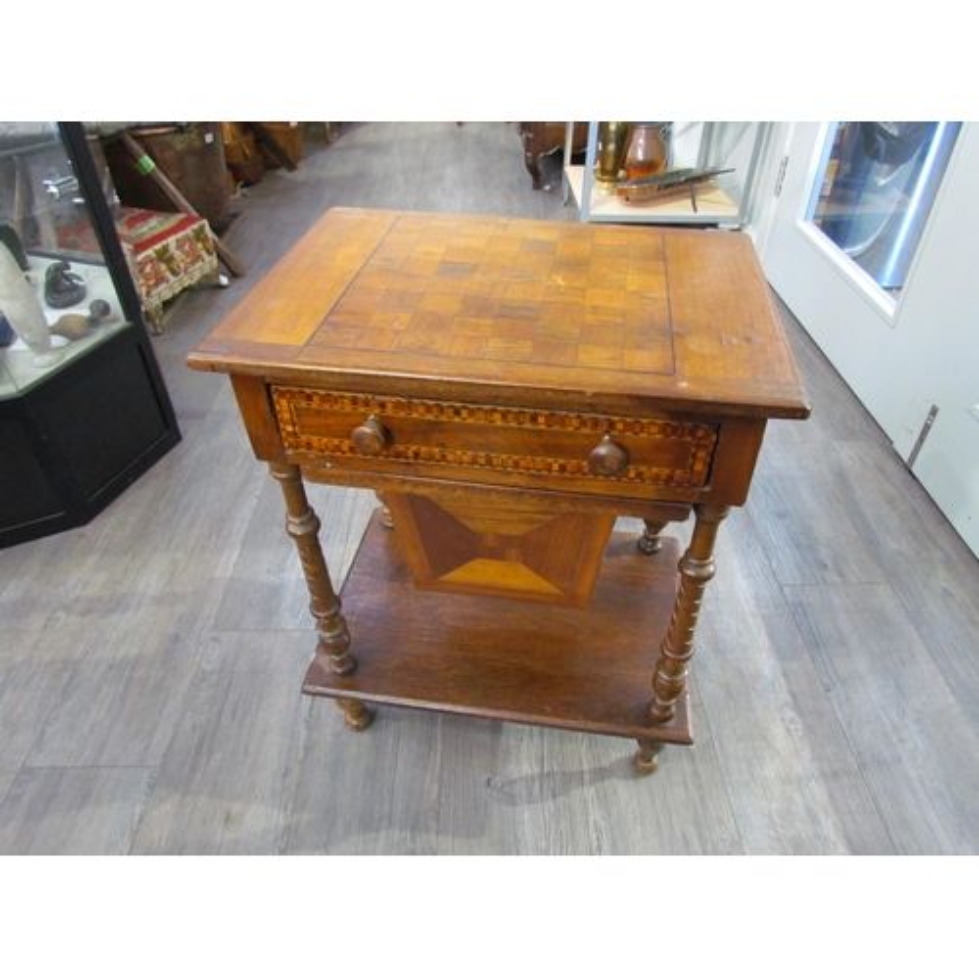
Operator: What would you say the width of the wooden table @ (512,455) is?
Robot: 58.8 cm
Operator: Estimate the actual length of the chess board table top @ (517,314).
Robot: 58.2 cm
Operator: checking depth order, the lower shelf of table @ (512,645) or the wooden table @ (512,455) nearer the camera?
Robot: The wooden table
Operator: Checking: how far is the wooden table @ (512,455) from the lower shelf of table @ (512,645)?
Robot: 43.9 cm
Operator: How long would the table drawer @ (494,437) be if I held it up to a ruler?
Robot: 45.1 cm
